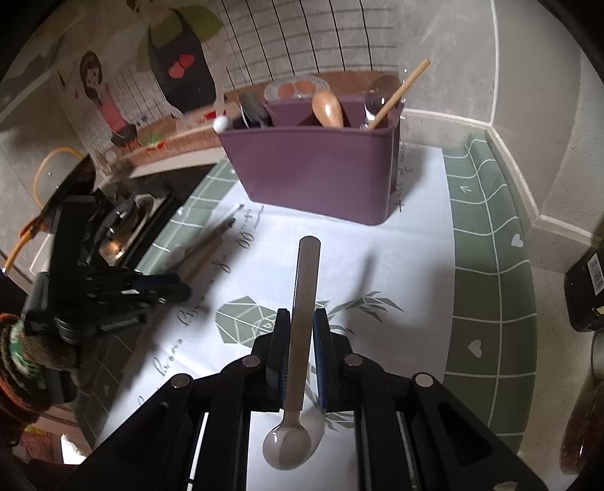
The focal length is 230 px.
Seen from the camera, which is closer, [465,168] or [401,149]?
[465,168]

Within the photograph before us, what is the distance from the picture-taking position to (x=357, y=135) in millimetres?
153

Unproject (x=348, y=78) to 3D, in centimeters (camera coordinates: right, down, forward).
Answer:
(7.1, -26.4, 26.4)

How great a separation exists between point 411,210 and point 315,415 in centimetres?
21.9

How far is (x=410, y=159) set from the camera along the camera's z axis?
282mm

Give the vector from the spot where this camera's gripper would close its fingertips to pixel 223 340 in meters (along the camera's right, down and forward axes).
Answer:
(-0.072, 0.040, 0.065)

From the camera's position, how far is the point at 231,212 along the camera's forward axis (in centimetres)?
29.5

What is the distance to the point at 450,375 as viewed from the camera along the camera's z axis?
0.132 m

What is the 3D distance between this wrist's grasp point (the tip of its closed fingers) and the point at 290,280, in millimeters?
88

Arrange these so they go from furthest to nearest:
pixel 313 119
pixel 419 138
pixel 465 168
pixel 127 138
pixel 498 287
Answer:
pixel 127 138 > pixel 419 138 > pixel 465 168 > pixel 313 119 > pixel 498 287

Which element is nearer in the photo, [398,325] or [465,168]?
[398,325]

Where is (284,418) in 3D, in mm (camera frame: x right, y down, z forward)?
(-10, 89, 106)

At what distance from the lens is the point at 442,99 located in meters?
0.231

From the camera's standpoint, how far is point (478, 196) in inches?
8.34

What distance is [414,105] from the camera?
0.260m

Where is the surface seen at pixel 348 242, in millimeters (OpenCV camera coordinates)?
(47, -14, 226)

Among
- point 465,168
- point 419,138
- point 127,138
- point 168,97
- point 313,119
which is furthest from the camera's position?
point 127,138

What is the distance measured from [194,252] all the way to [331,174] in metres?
0.188

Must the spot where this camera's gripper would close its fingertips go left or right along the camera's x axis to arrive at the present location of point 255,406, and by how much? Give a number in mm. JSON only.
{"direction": "left", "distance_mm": 17}

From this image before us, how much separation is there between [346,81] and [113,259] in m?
0.474

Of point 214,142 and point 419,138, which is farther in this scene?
point 214,142

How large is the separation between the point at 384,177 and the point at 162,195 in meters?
0.368

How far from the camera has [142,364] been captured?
0.193 metres

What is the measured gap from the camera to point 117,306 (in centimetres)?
13.8

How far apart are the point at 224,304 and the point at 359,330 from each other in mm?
131

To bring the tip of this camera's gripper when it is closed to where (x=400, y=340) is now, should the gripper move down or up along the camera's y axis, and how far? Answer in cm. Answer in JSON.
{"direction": "down", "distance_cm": 2.8}

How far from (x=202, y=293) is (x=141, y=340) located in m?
0.100
